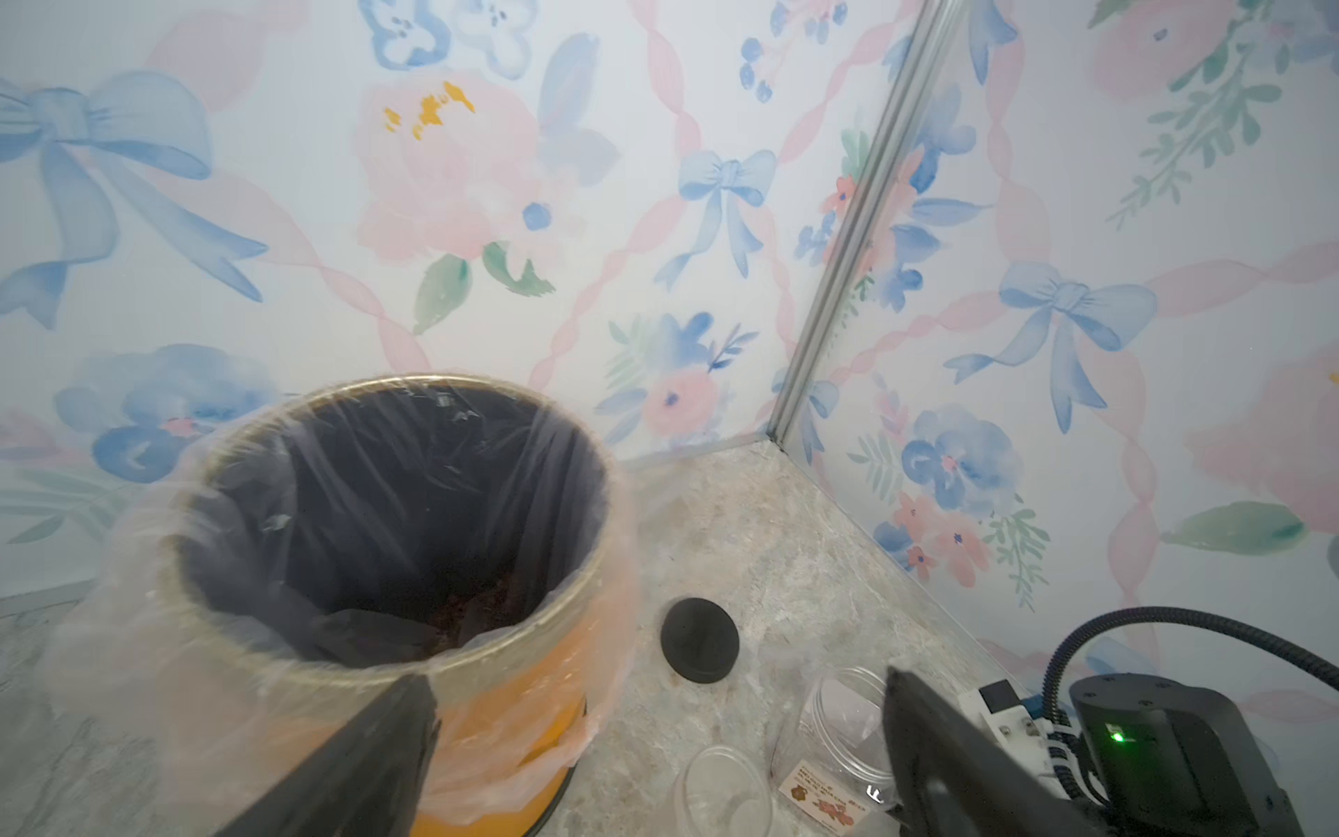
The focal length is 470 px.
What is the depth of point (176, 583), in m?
0.196
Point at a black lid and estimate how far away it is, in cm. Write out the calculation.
Position in the image: (699, 635)
Opposite edges: (664, 622), (736, 658)
Size in pixels = √((736 − 664)² + (658 − 622)²) = 80 px
True size ≈ 8.4 cm
Depth = focal length × true size / size in pixels = 470 × 8.4 / 80 = 49.4 cm
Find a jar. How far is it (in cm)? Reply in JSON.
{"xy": [830, 777], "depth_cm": 39.7}
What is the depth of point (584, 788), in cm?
39.3
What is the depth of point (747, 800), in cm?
40.9
